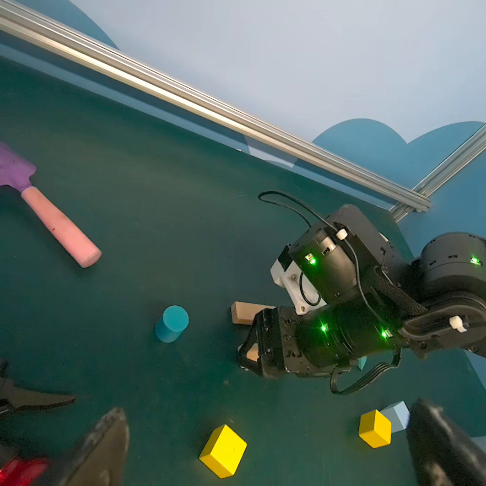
Q1. Suppose a robot drags the pink handle a little to the right. Relative to the image, is that toward the centre or away from the centre?
A1. toward the centre

Q2. Scanning this image right to left, as in Arabic, would you reach the pink handle after or before the centre?
A2. after

Q3. Trimming the picture strip by strip from its top, does the pink handle survive longer than the yellow cube @ (225, 446)?
A3. no

